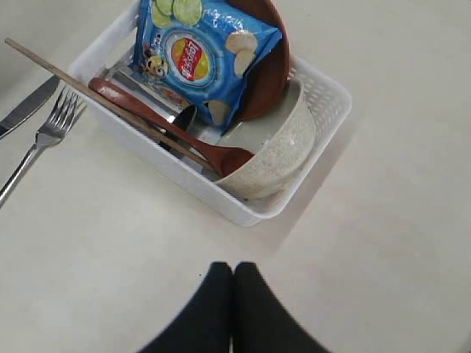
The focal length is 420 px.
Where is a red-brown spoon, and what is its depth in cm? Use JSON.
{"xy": [225, 159], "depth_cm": 37.9}
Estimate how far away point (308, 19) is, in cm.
50.6
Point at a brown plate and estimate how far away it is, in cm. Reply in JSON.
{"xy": [268, 76], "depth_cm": 38.9}
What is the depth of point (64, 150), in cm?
43.2
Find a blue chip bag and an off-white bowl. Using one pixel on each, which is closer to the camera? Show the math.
Blue chip bag: at (198, 47), depth ≈ 37.5 cm
Off-white bowl: at (279, 138), depth ≈ 32.9 cm
Compare the depths: 32.9 < 37.5
Closer to the camera: off-white bowl
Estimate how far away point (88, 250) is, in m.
0.404
